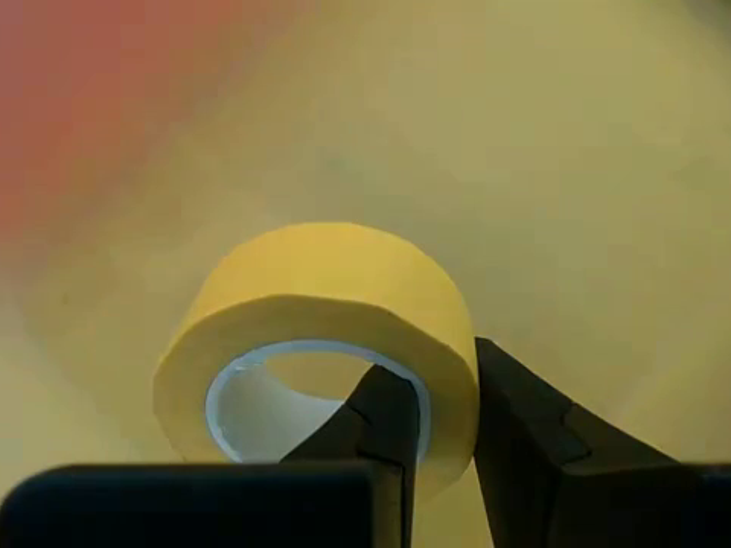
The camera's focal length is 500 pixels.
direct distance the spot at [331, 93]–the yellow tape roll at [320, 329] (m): 0.11
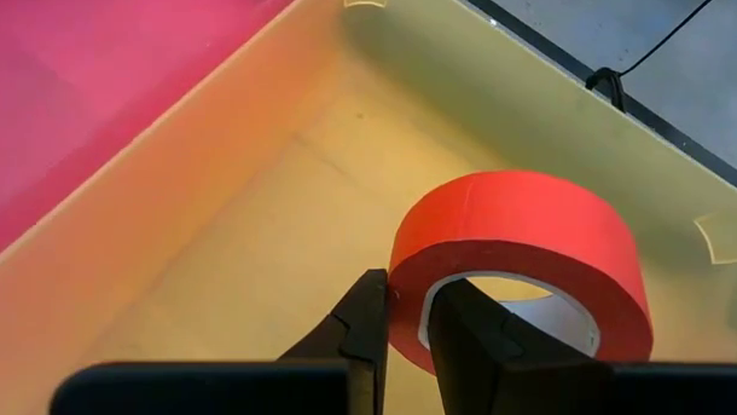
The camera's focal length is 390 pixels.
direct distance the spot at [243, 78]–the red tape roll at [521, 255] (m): 0.12
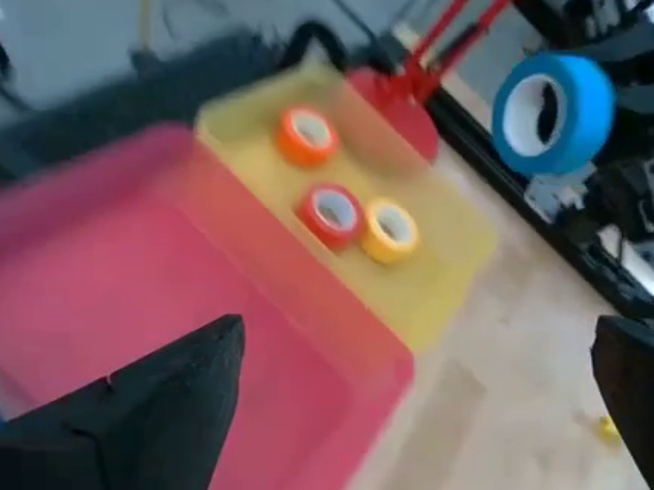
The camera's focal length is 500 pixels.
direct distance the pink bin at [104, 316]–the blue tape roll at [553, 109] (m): 0.31
